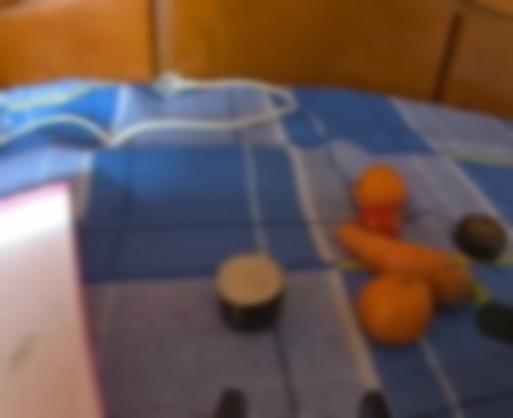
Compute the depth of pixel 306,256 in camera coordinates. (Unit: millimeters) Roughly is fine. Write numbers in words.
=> two hundred forty-six millimetres
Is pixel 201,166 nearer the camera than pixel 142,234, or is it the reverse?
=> pixel 142,234
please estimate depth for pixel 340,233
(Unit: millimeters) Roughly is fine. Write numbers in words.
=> two hundred fifty-seven millimetres
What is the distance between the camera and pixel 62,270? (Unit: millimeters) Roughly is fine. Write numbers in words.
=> two hundred nineteen millimetres
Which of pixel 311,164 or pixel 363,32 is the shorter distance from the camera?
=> pixel 311,164
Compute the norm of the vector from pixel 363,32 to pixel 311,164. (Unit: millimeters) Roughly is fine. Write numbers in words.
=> two hundred fifty-seven millimetres
